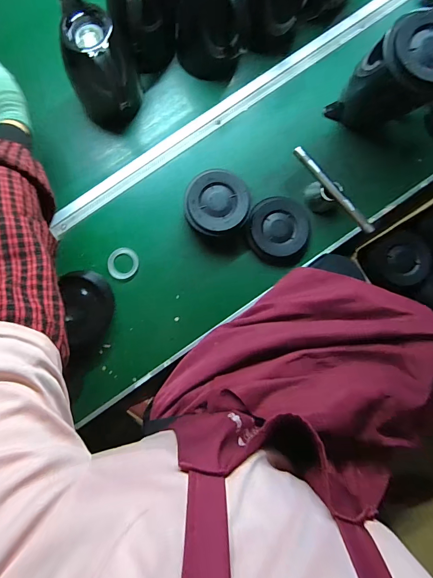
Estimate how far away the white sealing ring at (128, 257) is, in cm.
63.3
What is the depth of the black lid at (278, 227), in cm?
62.0
